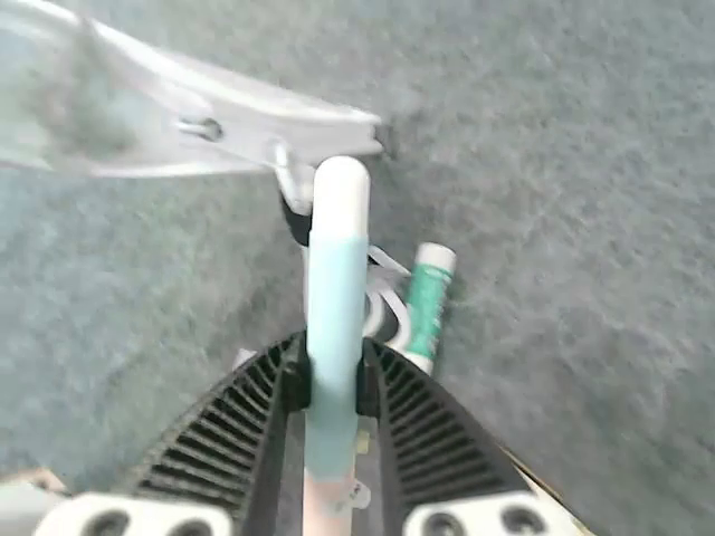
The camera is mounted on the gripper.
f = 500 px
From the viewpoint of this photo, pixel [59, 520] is 7.0 centimetres away.
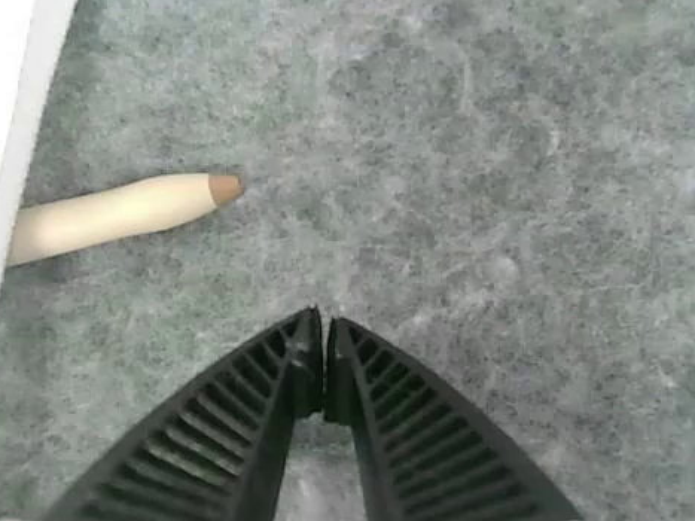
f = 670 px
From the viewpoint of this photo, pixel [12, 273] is 15.2 centimetres away.
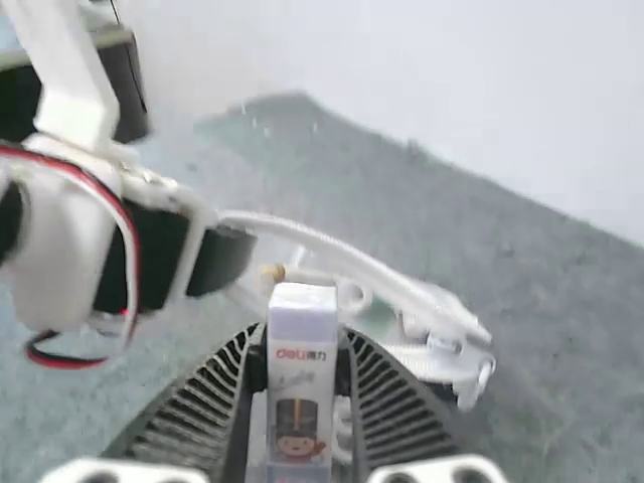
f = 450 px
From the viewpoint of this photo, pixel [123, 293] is 12.4 centimetres away.
